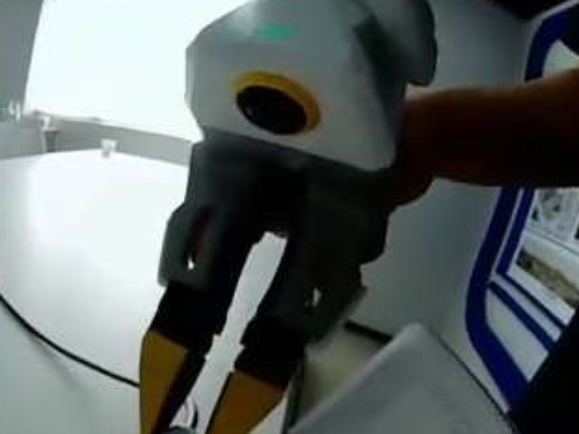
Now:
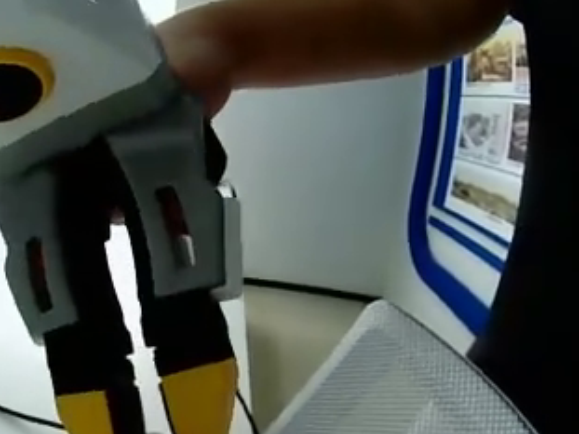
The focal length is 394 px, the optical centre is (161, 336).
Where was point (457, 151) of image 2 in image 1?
[528, 222]
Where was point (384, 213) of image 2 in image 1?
[449, 269]
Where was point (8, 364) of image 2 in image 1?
[76, 315]
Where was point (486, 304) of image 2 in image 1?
[527, 377]
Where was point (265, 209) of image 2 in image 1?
hidden
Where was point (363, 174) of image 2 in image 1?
[436, 226]
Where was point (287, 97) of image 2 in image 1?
hidden
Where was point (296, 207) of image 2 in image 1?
hidden
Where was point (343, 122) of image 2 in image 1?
hidden
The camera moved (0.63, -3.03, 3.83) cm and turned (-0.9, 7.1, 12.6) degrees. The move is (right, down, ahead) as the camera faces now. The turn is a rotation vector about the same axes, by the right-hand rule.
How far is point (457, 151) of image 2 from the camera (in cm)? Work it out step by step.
Same point in image 1: (528, 222)
Lens distortion: too large to triangulate
Depth ≈ 131.9 cm
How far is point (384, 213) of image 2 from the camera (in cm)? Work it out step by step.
Same point in image 1: (449, 269)
Lens distortion: too large to triangulate
Depth ≈ 204.8 cm
